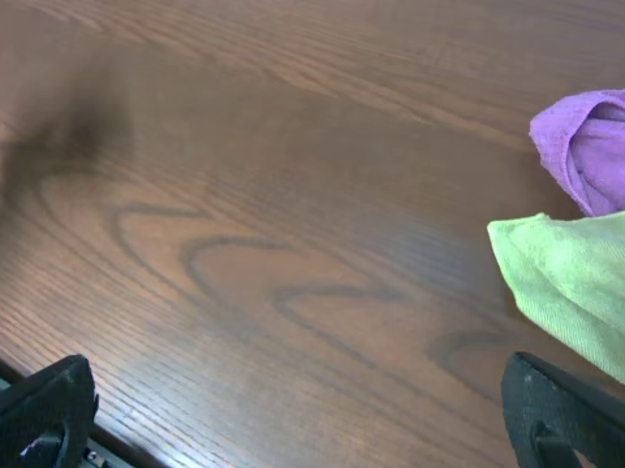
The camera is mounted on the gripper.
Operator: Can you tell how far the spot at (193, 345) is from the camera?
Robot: 355 mm
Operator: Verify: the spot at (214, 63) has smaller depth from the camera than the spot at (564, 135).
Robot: no
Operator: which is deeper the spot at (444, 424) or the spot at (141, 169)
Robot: the spot at (141, 169)
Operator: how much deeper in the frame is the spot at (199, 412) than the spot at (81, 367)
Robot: 244 mm
